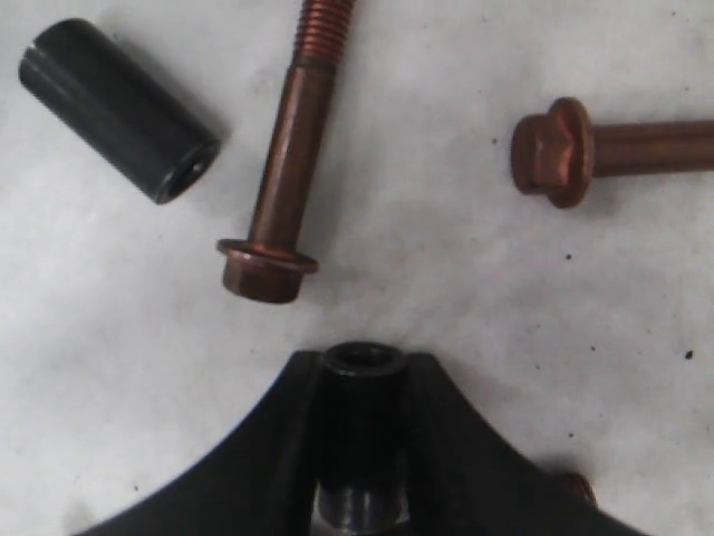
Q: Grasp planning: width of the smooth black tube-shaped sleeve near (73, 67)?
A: 1.7 cm.
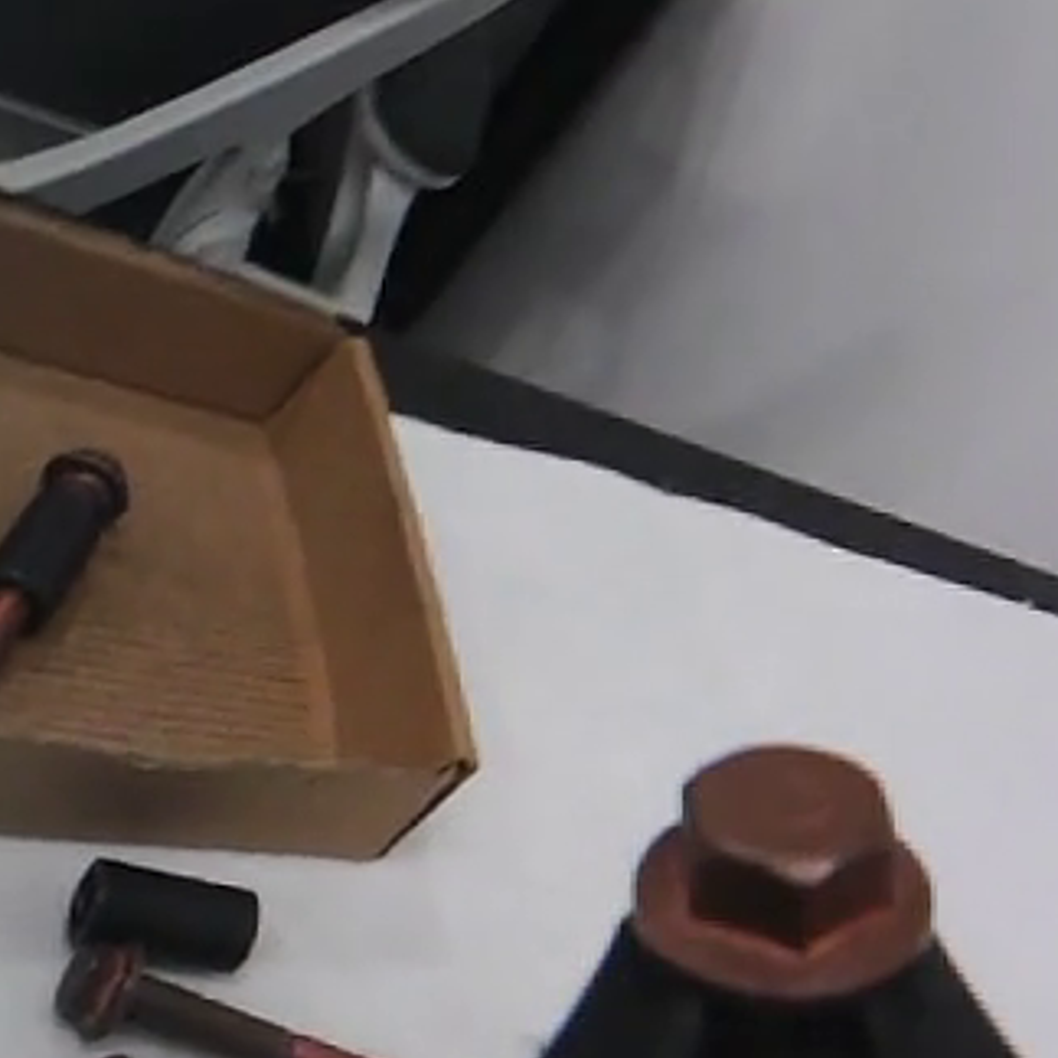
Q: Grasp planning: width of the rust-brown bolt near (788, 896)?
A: 1.9 cm.
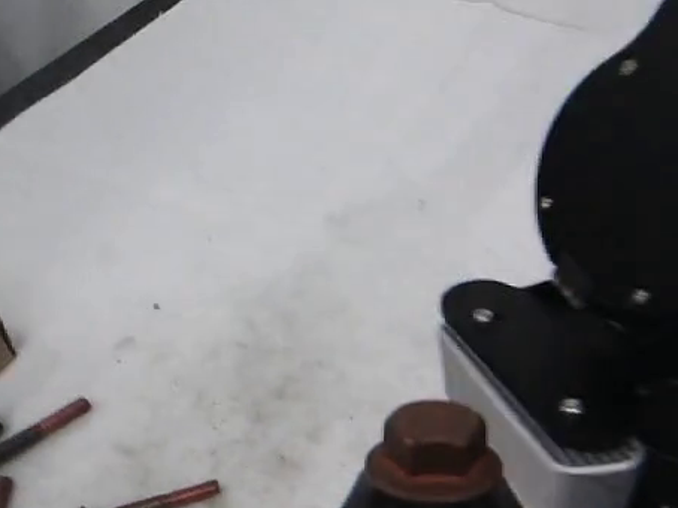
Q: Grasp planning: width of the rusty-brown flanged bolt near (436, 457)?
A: 1.8 cm.
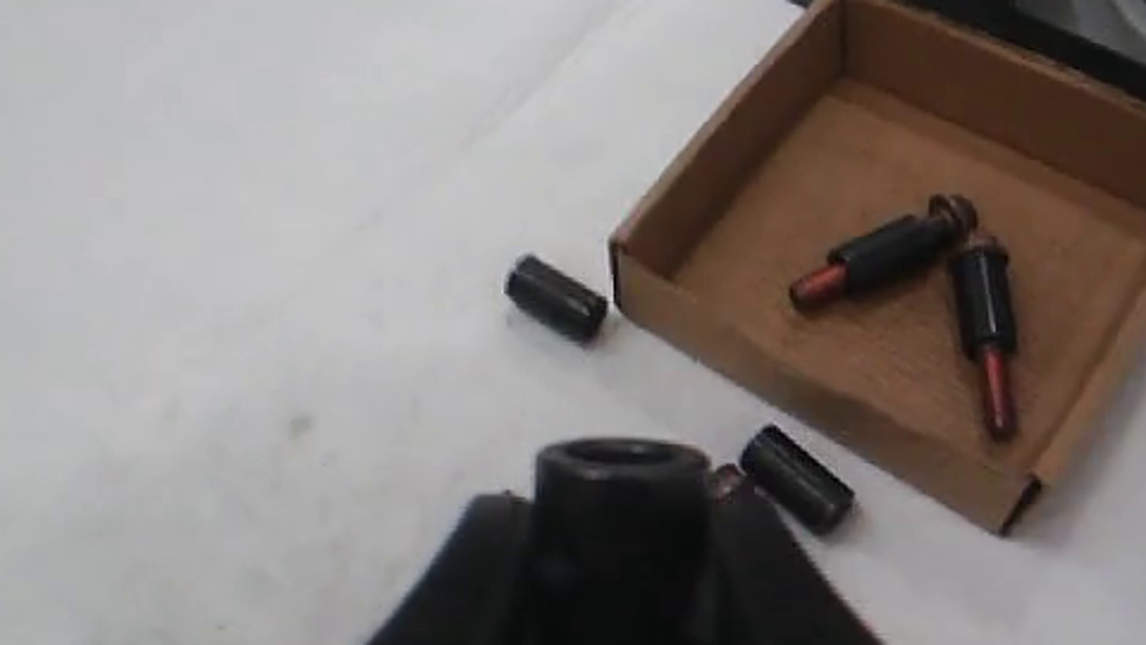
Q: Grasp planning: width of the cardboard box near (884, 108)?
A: 15.8 cm.
